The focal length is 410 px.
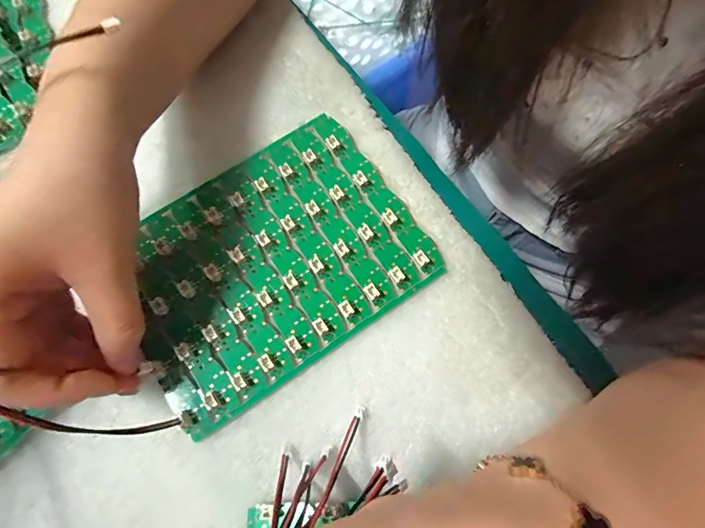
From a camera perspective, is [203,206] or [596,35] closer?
[596,35]

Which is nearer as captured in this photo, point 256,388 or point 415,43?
point 256,388

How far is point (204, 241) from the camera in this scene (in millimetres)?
242

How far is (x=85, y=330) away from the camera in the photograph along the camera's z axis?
20.5 centimetres

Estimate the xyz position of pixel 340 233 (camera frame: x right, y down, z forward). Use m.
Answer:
(-0.007, -0.018, 0.241)

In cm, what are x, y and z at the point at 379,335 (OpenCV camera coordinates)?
(1.5, 4.0, 22.7)

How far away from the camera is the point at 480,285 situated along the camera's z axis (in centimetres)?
23.5

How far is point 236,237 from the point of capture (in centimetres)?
24.1

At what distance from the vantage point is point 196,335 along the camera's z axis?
226 millimetres

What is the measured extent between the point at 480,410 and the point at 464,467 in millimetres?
30

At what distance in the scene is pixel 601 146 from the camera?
206 mm

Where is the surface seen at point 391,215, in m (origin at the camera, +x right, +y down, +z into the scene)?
(0.023, -0.029, 0.238)

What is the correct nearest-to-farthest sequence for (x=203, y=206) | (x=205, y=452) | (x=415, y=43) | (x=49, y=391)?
(x=49, y=391), (x=205, y=452), (x=203, y=206), (x=415, y=43)

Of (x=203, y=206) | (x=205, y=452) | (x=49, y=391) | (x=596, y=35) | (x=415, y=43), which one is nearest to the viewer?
(x=49, y=391)

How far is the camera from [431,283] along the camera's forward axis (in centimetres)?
23.5

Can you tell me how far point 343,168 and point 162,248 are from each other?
11.7 cm

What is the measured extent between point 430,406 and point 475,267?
0.272ft

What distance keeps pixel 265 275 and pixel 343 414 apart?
0.09 m

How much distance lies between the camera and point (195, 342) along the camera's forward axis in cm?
22.5

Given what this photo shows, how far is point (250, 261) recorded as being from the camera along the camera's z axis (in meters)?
0.24

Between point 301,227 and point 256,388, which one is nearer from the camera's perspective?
point 256,388

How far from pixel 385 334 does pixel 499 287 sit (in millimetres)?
71

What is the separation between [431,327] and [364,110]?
148mm
